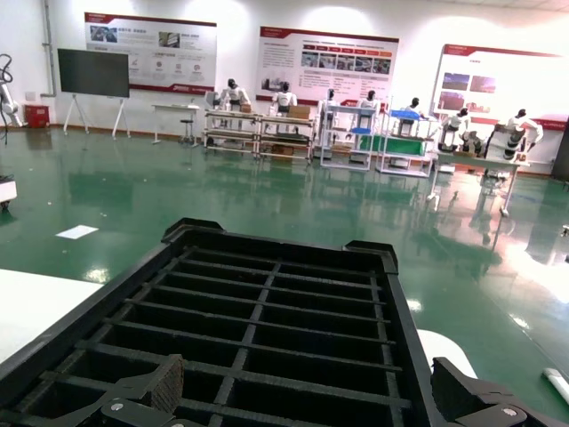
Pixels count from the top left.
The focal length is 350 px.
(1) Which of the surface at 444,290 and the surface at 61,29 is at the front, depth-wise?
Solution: the surface at 444,290
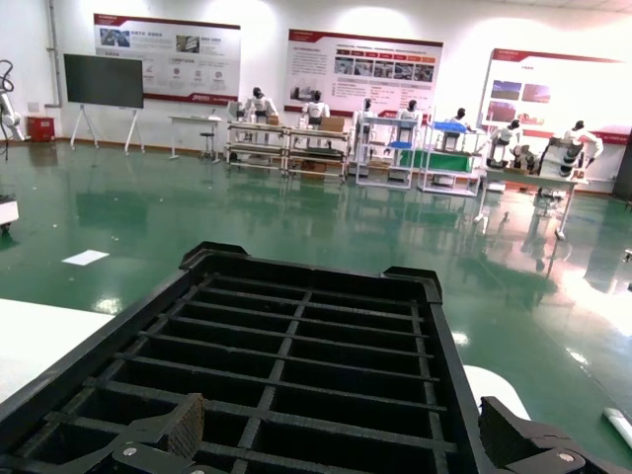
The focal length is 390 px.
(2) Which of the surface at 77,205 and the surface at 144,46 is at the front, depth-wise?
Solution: the surface at 77,205
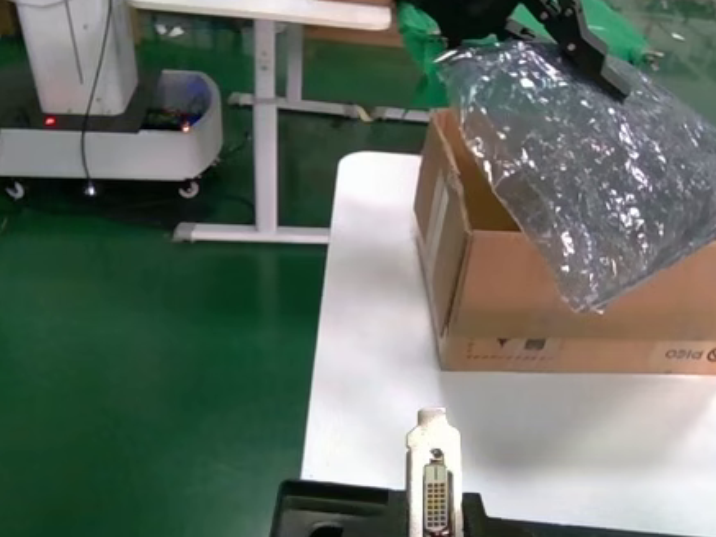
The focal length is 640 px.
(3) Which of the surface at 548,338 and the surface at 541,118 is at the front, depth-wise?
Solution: the surface at 541,118
